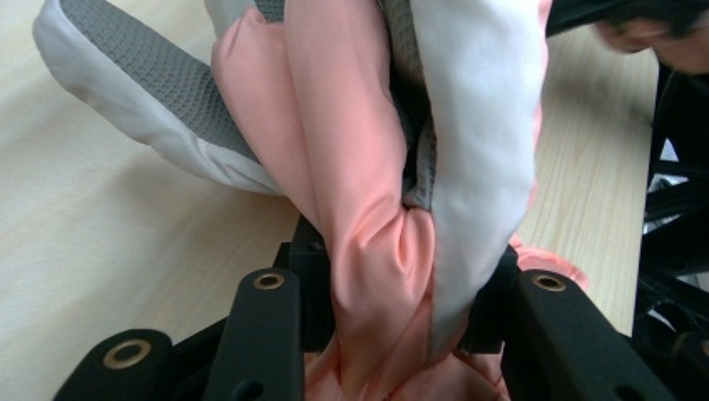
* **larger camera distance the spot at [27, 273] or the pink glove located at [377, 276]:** The spot at [27, 273]
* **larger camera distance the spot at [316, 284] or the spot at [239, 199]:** The spot at [239, 199]
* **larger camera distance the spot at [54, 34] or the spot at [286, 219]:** The spot at [286, 219]
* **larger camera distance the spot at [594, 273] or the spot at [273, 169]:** The spot at [594, 273]
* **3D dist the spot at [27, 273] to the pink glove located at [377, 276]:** 0.113 metres
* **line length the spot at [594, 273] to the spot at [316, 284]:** 0.204 metres
